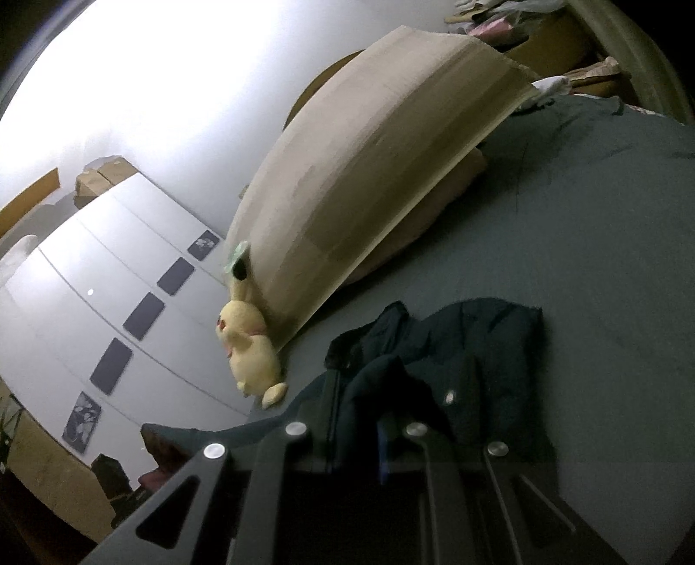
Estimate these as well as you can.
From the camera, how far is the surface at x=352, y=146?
46.6 cm or so.

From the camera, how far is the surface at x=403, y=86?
37.5 cm or so.

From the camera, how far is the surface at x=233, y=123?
137.0 cm or so.

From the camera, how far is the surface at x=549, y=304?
25.8 cm or so.

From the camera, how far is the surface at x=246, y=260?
77.4 cm or so.

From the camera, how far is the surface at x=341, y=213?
54.8 cm or so.

